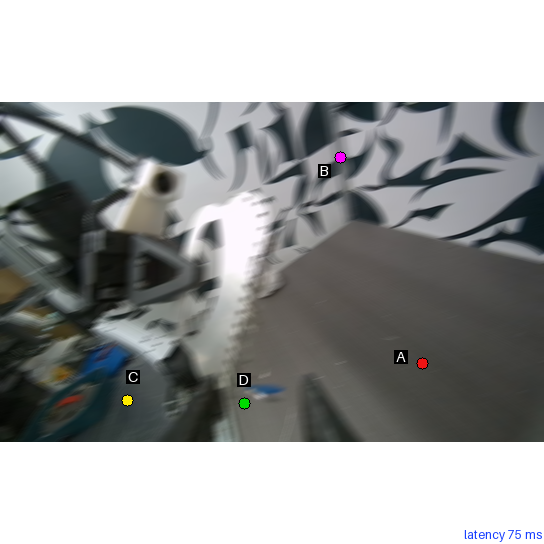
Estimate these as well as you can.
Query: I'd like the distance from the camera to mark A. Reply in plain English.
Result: The camera is 350 mm from mark A.
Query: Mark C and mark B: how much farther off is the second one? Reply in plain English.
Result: My estimate is 144 mm.
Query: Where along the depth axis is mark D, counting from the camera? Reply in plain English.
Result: Around 434 mm.
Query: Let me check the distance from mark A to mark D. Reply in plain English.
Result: That's roughly 366 mm.
